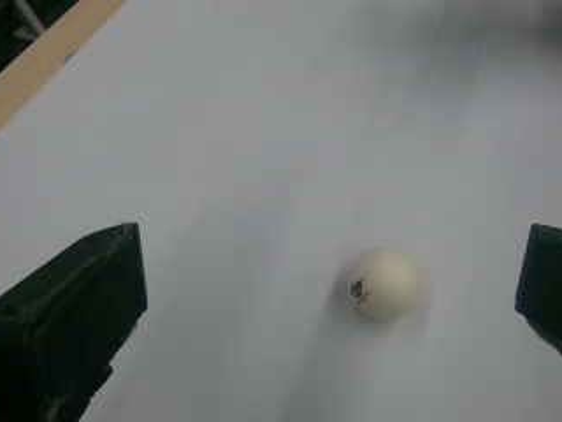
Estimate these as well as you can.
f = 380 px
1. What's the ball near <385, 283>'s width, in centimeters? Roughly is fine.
~4 centimeters.
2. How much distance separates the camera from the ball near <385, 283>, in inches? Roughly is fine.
~8 inches.
